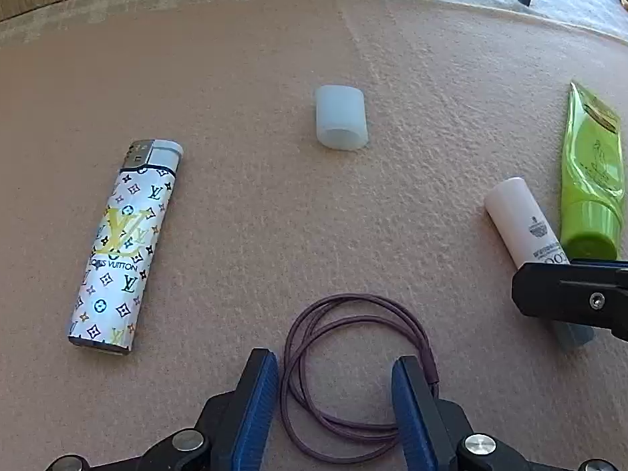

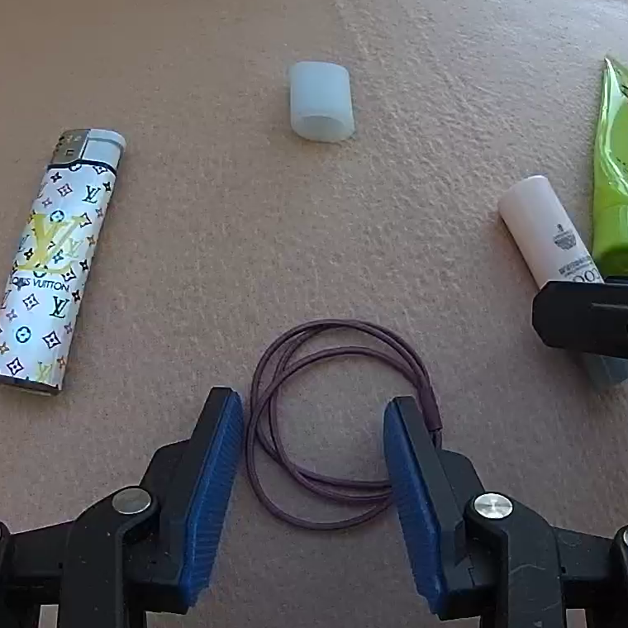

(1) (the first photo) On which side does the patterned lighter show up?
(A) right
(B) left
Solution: B
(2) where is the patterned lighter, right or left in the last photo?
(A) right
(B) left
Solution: B
